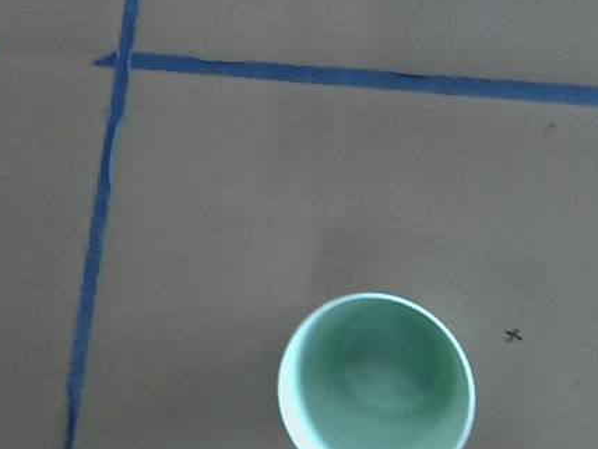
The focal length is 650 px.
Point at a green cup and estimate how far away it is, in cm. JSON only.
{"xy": [377, 411], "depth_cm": 32.6}
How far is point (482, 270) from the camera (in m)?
0.329
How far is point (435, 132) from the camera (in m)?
0.340
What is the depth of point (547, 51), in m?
0.332
